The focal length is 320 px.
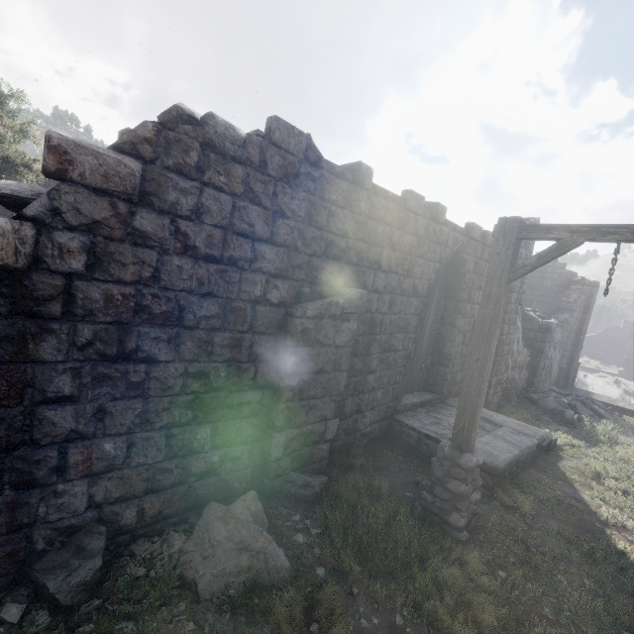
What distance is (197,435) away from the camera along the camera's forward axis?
13.5 feet

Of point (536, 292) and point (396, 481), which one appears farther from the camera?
point (536, 292)

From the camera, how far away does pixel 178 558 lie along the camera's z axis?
12.1ft

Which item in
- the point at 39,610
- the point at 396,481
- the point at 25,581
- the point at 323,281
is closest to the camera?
the point at 39,610

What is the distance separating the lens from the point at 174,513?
4121 mm

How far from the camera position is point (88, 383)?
320 centimetres

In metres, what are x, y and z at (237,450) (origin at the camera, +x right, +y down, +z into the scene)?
(-1.15, 1.93, 4.59)

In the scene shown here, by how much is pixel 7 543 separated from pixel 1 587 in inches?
18.1

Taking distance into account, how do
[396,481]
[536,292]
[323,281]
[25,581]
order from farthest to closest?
1. [536,292]
2. [396,481]
3. [323,281]
4. [25,581]

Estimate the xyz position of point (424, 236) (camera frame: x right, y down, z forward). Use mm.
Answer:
(2269, -1704, 6691)

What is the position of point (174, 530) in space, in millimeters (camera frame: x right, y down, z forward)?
(-1815, 2725, 4047)

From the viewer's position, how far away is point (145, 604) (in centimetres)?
317

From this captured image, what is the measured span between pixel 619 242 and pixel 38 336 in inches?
250

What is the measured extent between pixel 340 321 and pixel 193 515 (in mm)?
3420

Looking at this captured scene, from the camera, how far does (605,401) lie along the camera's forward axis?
19438 mm

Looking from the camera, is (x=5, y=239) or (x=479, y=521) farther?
(x=479, y=521)

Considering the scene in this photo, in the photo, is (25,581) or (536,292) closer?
(25,581)

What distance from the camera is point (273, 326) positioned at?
4602 mm

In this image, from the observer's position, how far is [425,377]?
8914 millimetres

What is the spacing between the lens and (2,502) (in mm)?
2922

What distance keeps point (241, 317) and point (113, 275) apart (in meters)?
1.53

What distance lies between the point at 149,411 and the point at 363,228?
4118 mm

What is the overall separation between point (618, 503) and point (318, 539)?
6824mm
